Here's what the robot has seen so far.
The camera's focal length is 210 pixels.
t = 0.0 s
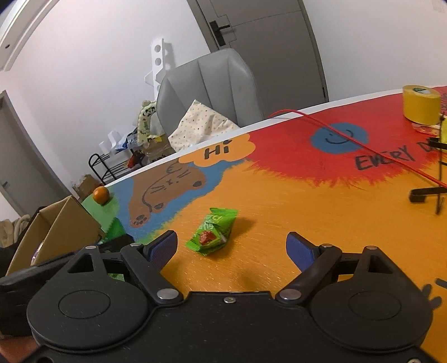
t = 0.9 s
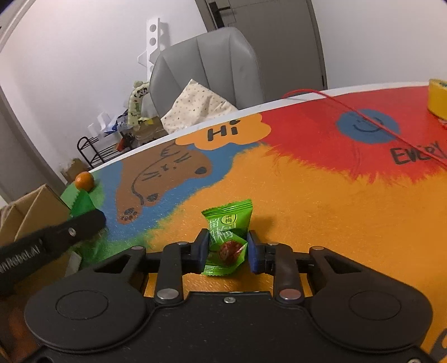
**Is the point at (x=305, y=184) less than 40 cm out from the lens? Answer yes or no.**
Yes

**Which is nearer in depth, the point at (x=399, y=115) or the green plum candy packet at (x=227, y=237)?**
green plum candy packet at (x=227, y=237)

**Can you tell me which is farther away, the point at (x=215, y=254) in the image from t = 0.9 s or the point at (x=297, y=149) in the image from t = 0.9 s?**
point at (x=297, y=149) in the image from t = 0.9 s

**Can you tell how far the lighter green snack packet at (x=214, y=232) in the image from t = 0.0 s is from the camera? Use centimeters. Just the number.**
21.2

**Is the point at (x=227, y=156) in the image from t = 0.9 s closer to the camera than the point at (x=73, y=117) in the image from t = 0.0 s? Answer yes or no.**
Yes

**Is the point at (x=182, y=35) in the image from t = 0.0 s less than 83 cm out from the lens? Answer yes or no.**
No

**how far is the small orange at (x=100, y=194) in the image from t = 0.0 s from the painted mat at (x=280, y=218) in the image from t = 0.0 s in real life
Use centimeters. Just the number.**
39.7

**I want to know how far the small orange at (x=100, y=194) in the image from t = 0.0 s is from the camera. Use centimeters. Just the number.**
41.3

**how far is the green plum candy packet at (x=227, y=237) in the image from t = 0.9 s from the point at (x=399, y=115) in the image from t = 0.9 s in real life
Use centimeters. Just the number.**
31.1

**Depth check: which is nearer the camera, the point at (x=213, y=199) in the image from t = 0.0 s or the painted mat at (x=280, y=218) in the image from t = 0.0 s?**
painted mat at (x=280, y=218) in the image from t = 0.0 s

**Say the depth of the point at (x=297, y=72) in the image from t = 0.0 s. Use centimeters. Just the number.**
156.2

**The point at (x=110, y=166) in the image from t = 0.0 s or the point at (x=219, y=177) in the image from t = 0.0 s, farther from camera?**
point at (x=110, y=166) in the image from t = 0.0 s

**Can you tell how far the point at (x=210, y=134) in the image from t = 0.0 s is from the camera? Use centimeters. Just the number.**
88.0

